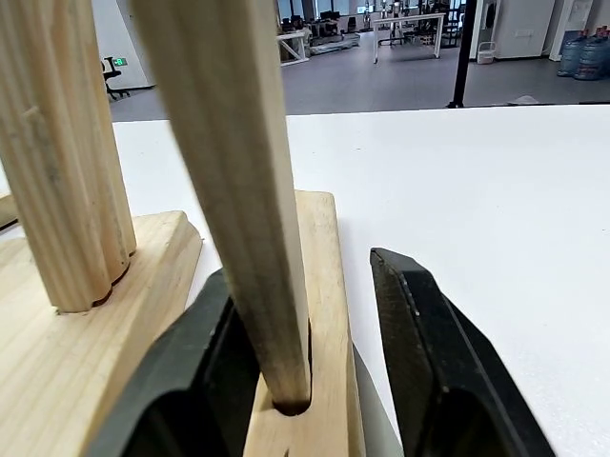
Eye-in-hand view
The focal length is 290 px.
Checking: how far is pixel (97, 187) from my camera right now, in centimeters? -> Pixel (97, 187) sits about 10.7 cm away.
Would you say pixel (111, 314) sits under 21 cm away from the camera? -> yep
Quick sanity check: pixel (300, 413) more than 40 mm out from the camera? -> yep
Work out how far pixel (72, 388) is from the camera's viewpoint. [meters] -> Maybe 0.085 m.
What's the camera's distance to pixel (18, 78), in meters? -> 0.078 m, roughly.
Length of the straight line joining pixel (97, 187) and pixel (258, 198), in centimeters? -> I get 8.9 cm.
